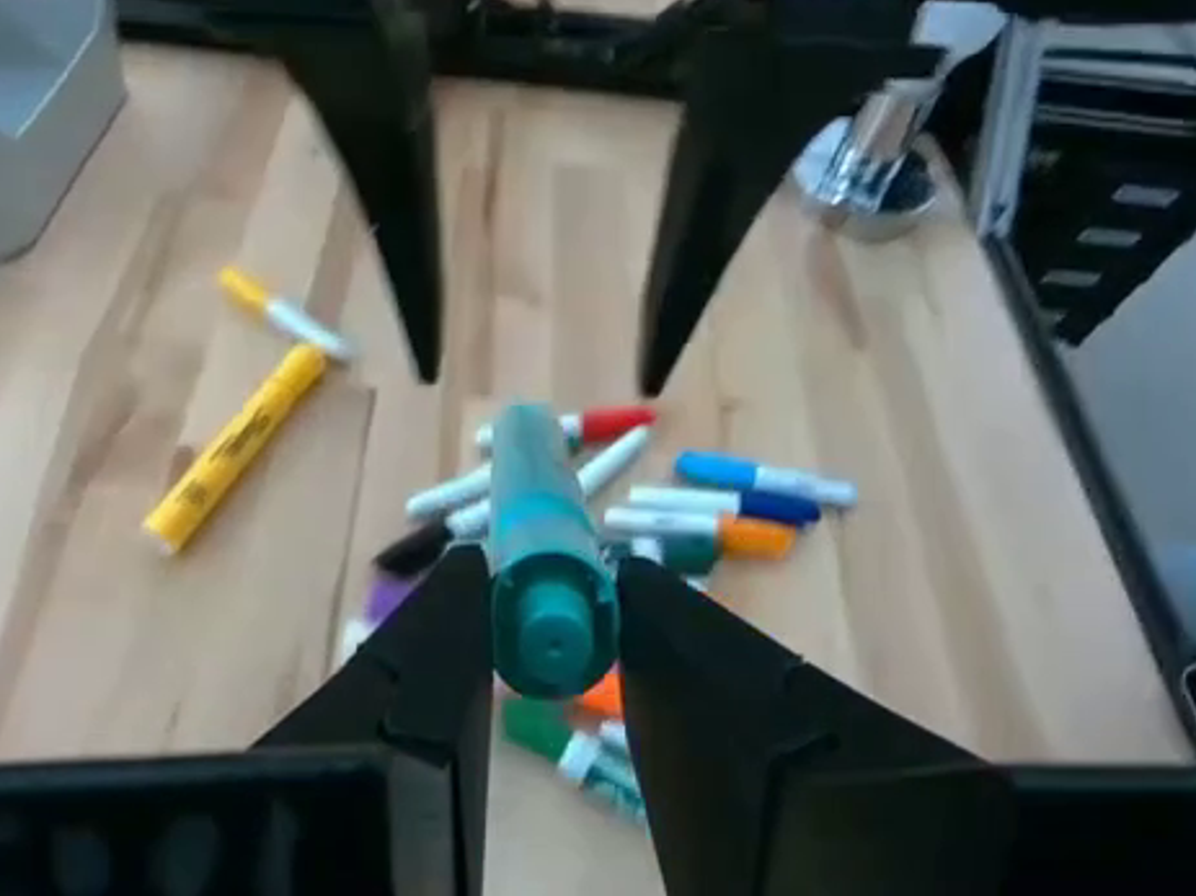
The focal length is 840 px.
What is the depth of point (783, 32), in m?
0.127
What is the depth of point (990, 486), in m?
0.417
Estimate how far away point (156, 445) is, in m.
0.389
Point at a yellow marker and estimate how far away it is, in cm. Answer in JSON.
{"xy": [189, 502], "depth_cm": 35.5}
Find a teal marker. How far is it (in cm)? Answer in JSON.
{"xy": [551, 579], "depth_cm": 10.0}
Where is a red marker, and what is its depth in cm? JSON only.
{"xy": [598, 424], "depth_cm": 40.8}
